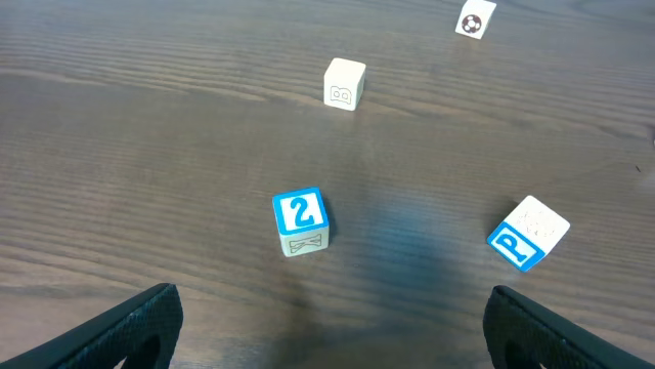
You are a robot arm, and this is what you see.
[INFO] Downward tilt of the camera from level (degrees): 54°
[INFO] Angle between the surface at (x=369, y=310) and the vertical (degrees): 90°
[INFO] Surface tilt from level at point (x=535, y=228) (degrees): 2°
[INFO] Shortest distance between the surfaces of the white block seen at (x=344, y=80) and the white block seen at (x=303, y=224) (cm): 10.9 cm
